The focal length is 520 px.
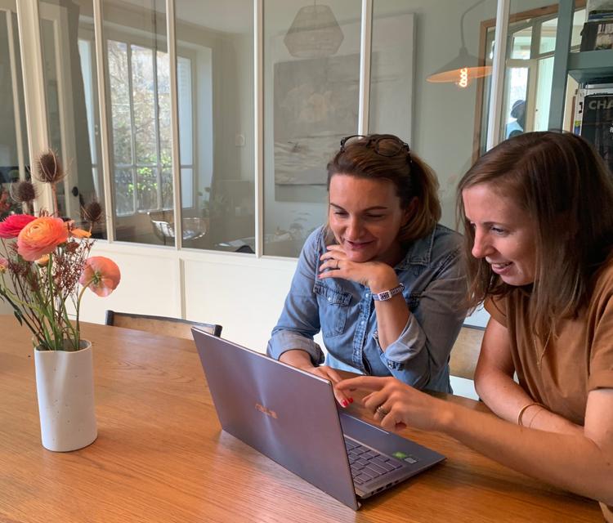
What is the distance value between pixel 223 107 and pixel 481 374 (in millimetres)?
2264

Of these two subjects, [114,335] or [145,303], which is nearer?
[114,335]

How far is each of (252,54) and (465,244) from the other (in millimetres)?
2076

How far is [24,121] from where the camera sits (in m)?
3.51

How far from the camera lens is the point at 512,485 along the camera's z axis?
0.84m

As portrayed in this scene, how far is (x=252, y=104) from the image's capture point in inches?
111

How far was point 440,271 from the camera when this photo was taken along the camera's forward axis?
1.34 meters

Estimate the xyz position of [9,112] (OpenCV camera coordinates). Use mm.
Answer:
(-2023, -1016, 3529)

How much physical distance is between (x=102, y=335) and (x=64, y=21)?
2.55 m

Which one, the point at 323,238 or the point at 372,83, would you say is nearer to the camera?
the point at 323,238

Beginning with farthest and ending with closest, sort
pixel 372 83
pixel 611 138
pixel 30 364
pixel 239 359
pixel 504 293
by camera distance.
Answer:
pixel 372 83
pixel 611 138
pixel 30 364
pixel 504 293
pixel 239 359

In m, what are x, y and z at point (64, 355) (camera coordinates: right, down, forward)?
(-0.43, 0.17, 0.92)

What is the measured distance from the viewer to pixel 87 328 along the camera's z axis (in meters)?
1.68

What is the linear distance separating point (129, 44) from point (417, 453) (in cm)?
301

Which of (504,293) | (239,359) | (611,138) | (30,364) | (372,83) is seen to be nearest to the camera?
(239,359)

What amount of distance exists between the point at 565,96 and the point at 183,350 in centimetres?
175

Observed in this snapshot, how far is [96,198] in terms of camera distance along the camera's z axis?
3.34 metres

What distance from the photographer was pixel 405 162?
136 cm

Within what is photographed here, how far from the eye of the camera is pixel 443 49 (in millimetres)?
2336

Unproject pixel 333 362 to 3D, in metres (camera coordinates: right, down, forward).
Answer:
(0.08, 0.30, 1.54)

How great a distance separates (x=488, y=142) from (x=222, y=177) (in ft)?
4.80

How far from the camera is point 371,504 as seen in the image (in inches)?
31.0
